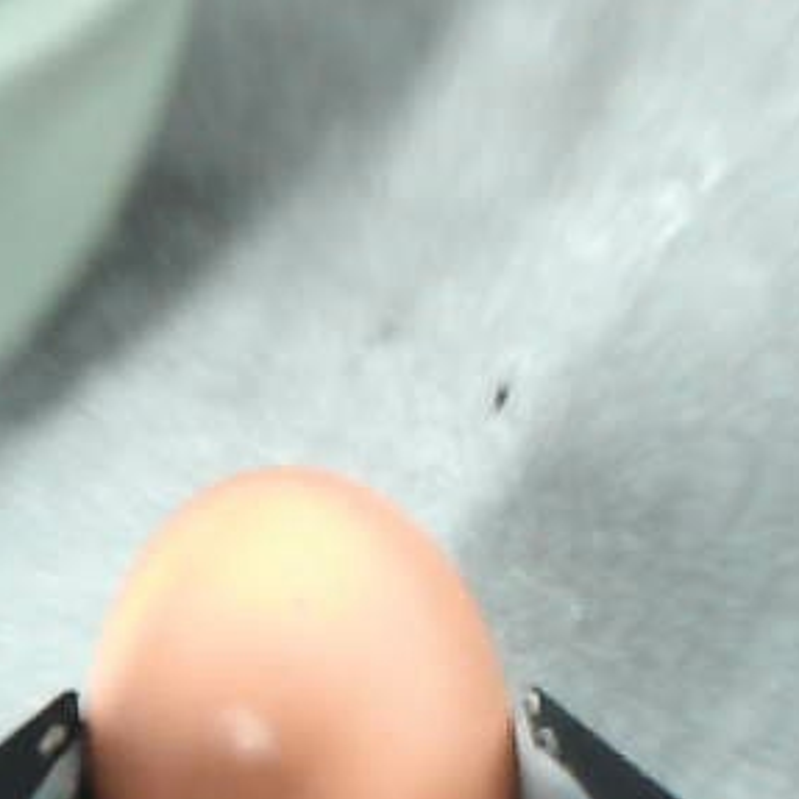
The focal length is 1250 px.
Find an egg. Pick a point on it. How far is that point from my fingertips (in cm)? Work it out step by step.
Where the fingertips would meet: at (302, 725), depth ≈ 13.4 cm
Egg: at (302, 758), depth ≈ 10.5 cm
Ahead = object depth − fingertip depth = 10.5 − 13.4 = -2.9 cm
Right of the fingertips ≈ 0.0 cm
Down from the fingertips ≈ -0.3 cm
Straight-line distance = √(ahead² + right² + down²) = √((-2.9)² + 0.0² + (-0.3)²) = 2.9 cm
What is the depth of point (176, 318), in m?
0.243
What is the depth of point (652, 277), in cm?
23.6
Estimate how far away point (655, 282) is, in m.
0.236
